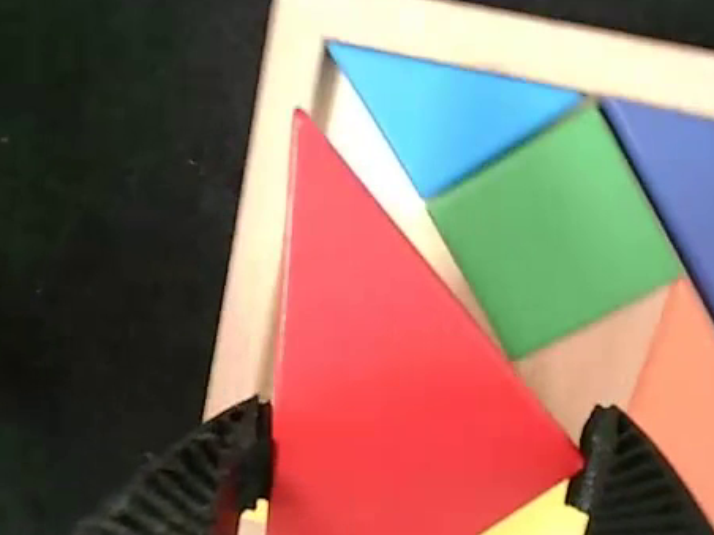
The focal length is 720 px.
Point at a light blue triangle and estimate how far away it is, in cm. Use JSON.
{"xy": [452, 108], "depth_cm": 13.8}
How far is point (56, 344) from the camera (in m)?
0.172
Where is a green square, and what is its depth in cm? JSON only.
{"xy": [555, 226], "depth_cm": 13.8}
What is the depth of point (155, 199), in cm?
16.0
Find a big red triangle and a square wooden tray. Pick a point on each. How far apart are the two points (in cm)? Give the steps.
Big red triangle: at (381, 415), depth: about 12.5 cm
Square wooden tray: at (476, 29), depth: about 13.5 cm
Offset in the image plane: about 7.4 cm
Depth offset = 13.5 - 12.5 = 1.0 cm
Total distance = sqrt(offset in the image plane^2 + depth offset^2) = sqrt(7.4^2 + 1.0^2) = 7.5 cm
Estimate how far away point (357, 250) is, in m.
0.125
